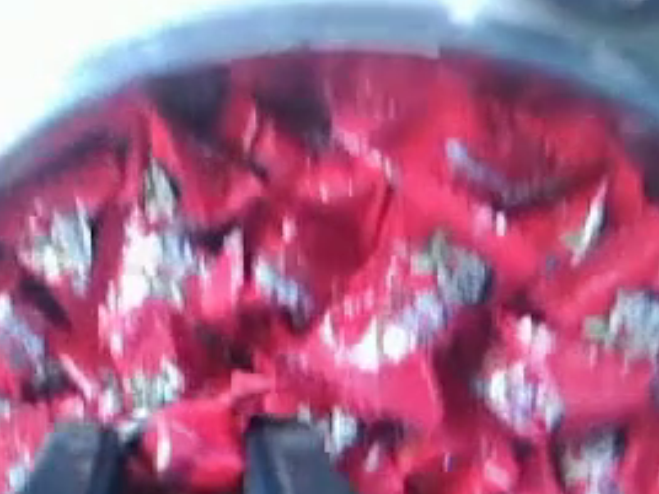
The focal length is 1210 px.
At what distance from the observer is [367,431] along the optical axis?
0.233 metres

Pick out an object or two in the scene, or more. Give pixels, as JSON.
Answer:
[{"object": "red candy", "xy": [193, 448]}]

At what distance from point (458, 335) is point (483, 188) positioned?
0.028 meters

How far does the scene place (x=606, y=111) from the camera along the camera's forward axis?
0.224 m

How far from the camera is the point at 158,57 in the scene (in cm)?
22.9

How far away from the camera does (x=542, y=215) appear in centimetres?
23.9

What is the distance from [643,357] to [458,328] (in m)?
0.035

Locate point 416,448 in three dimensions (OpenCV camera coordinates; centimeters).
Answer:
(1.6, 3.8, 23.3)

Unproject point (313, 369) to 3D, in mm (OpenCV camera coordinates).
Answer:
(-3, 23, 234)

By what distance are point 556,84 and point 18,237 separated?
110mm

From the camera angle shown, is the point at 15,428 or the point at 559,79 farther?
the point at 15,428

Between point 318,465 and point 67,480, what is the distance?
0.021 metres

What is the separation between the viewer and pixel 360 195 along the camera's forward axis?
24.1cm

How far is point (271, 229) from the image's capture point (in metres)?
0.233

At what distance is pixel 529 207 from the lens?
239mm

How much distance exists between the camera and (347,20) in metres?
0.226
